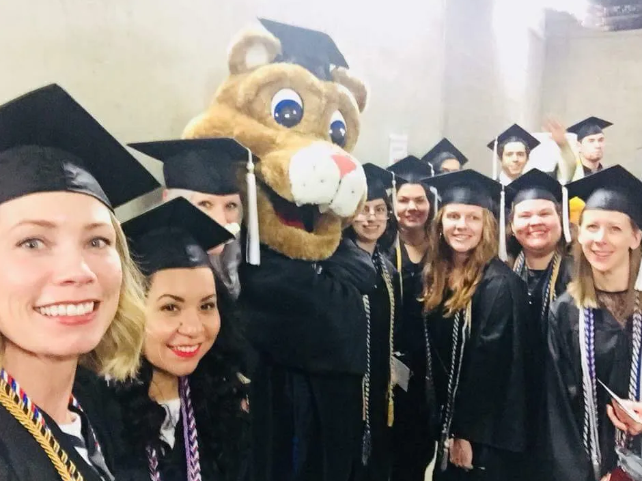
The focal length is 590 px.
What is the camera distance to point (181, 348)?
4.60 ft

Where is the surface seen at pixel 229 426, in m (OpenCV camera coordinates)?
(-0.23, 0.47, 1.50)

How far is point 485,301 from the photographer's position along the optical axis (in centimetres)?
240

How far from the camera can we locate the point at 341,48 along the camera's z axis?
3.08 m

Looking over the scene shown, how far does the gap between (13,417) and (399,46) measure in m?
3.31

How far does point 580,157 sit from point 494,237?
8.63 ft

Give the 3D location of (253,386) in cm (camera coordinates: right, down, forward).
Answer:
(-23, 49, 199)

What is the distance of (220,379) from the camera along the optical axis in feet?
5.03

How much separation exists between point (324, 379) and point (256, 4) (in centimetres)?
145

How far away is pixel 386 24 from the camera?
355 cm

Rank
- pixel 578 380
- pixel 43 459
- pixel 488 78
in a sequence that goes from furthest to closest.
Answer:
pixel 488 78
pixel 578 380
pixel 43 459

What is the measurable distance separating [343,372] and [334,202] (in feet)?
1.96

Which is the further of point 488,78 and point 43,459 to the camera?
point 488,78

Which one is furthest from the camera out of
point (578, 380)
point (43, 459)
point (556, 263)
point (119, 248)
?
point (556, 263)

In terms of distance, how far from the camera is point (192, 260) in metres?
1.39

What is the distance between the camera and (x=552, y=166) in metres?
4.17

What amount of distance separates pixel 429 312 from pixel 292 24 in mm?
1390

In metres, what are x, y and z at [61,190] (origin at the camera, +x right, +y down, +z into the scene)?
(-0.44, -0.08, 1.00)

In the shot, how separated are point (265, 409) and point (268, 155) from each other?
34.0 inches

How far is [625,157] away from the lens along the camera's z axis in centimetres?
668

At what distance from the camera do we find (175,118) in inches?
76.9

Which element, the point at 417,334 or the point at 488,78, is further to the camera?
the point at 488,78
